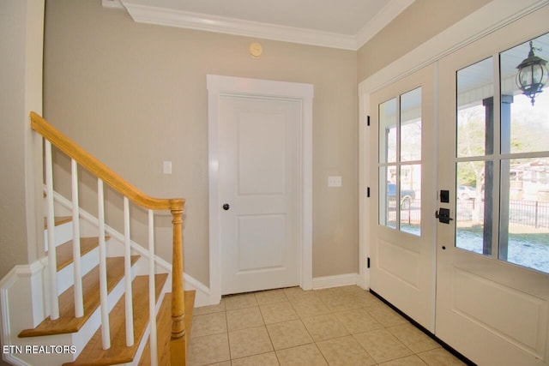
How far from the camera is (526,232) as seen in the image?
4.00ft

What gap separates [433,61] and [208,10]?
190 cm

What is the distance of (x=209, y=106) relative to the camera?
215 cm

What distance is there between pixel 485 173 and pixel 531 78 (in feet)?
1.72

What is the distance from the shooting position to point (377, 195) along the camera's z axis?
2.32 meters

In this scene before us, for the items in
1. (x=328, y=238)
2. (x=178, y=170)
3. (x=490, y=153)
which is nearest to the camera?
(x=490, y=153)

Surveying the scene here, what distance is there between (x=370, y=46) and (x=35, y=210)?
2.93 metres

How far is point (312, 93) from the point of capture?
7.88 ft

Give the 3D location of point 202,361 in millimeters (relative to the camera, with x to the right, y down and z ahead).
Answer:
(-473, 1179, 1534)

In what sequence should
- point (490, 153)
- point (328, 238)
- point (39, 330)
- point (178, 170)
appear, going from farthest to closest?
point (328, 238) > point (178, 170) > point (490, 153) > point (39, 330)

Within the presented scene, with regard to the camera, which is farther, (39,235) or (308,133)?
(308,133)

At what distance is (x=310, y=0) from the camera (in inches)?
76.6

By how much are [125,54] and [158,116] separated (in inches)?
23.0

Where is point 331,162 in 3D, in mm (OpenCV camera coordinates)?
(616, -222, 2510)

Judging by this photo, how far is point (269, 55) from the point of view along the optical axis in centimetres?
232

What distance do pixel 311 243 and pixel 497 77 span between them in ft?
6.23

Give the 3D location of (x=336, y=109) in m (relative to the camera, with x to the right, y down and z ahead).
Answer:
(0.67, -0.80, 2.51)

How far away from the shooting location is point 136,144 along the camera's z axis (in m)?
2.06

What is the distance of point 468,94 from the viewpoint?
4.87ft

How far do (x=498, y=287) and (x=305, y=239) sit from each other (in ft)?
4.80

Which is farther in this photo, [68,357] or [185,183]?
[185,183]

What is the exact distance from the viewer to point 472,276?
4.81ft
